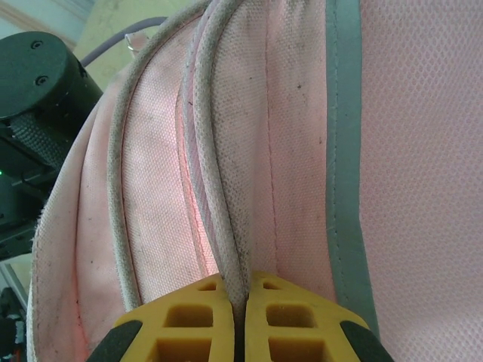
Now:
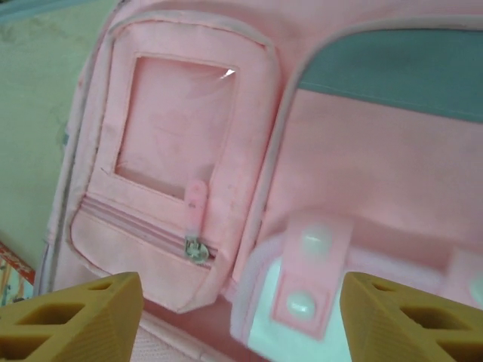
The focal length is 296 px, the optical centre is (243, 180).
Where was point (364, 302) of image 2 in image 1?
on the gripper
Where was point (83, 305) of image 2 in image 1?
on the gripper
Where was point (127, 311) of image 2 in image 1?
on the gripper
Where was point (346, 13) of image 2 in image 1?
out of view
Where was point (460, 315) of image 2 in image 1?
on the gripper
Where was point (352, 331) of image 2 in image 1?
on the gripper
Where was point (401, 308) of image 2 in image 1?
on the gripper
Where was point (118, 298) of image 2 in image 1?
on the gripper
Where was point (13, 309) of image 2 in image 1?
on the gripper
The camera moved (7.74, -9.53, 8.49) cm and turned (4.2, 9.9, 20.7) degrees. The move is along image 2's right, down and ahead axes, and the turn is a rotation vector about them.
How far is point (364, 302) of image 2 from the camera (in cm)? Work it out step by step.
Same point in image 1: it moves with the camera, so can't triangulate
Depth by eye ≈ 7.8 cm
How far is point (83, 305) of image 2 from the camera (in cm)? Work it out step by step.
Same point in image 1: it moves with the camera, so can't triangulate
Depth by eye ≈ 7.0 cm
